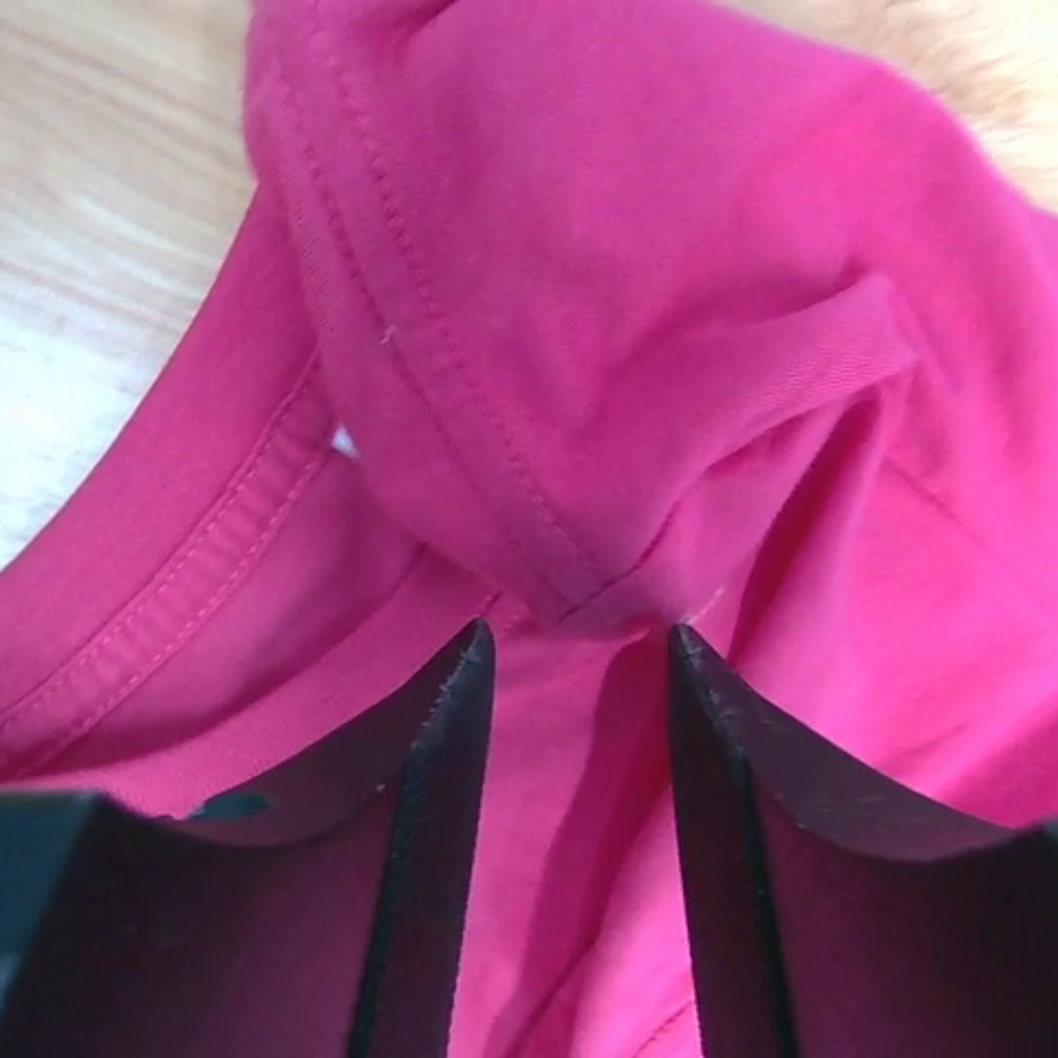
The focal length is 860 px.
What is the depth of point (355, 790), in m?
0.080
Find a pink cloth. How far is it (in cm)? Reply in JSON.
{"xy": [679, 325], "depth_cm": 14.3}
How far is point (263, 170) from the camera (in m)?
0.122
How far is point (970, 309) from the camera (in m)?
0.168
